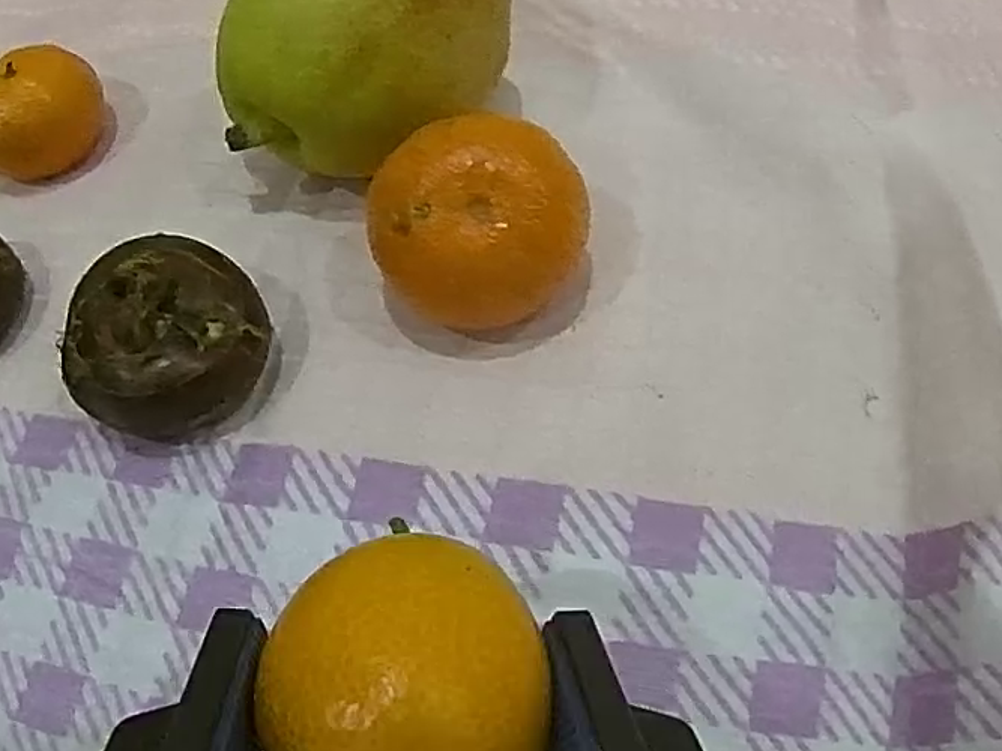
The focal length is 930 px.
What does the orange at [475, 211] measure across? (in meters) I'd put it at 0.040 meters.
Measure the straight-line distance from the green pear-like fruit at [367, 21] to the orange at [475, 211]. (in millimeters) That's roughly 44 millimeters.
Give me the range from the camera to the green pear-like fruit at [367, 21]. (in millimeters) Roughly 166 millimeters.
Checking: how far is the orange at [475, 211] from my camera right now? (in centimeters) Maybe 16.1 centimeters.
